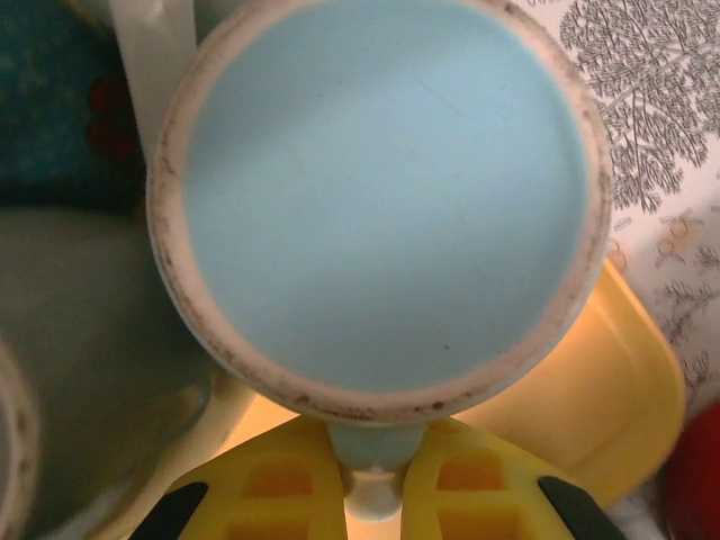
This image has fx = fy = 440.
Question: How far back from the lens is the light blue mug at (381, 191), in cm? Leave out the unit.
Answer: 5.4

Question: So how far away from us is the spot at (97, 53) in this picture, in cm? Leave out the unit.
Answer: 11.3

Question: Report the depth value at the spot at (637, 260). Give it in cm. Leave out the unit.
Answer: 16.8

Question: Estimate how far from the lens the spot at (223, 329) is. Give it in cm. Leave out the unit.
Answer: 5.3

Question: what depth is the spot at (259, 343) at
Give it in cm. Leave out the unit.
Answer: 5.3

